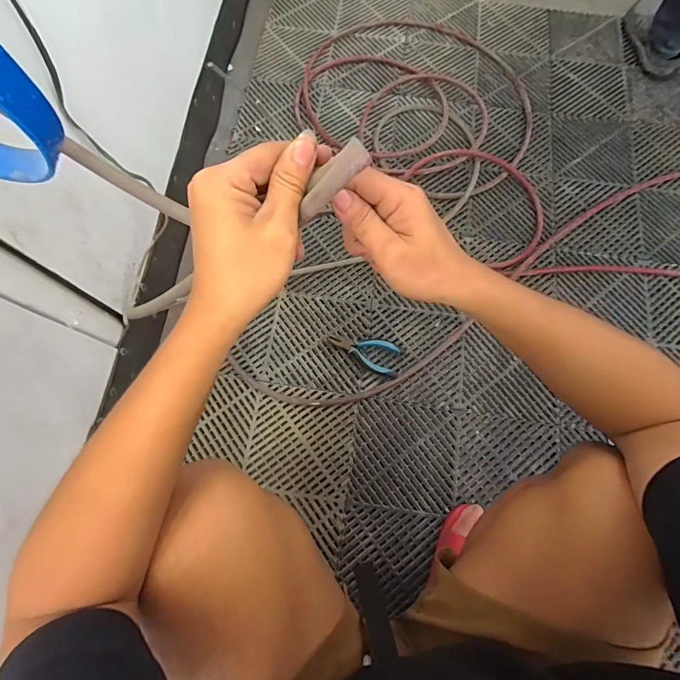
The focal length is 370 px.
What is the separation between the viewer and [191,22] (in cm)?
79.5

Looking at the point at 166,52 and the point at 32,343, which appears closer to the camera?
the point at 32,343

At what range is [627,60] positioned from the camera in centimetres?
105.5

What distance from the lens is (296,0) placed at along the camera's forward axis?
1079mm

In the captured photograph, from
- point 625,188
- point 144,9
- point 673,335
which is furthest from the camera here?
point 625,188

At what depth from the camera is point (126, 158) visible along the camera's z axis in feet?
2.010

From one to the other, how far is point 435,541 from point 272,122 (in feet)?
3.389

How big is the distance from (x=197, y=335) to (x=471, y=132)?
3.231 ft

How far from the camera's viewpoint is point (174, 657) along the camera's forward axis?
0.276 m

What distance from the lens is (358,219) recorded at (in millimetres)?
276

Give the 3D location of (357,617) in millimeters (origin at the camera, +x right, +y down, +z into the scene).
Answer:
(20, 310, 413)

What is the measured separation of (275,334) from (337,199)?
53.9cm

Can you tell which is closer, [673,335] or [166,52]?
[166,52]

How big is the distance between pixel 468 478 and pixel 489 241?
52.9 centimetres

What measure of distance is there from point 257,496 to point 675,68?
1.508 metres

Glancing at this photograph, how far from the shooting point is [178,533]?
272mm

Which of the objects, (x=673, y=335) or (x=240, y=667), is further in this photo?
(x=673, y=335)

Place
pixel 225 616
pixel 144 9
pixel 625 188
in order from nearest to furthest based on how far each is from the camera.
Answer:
pixel 225 616, pixel 144 9, pixel 625 188

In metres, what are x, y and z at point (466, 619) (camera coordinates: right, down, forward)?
(0.128, 0.285, 0.377)

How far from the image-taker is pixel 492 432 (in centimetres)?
73.9

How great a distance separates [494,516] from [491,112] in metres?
1.019

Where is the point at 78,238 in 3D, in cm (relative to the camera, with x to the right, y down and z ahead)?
(-38.0, -14.8, 53.8)

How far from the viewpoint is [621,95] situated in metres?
1.030
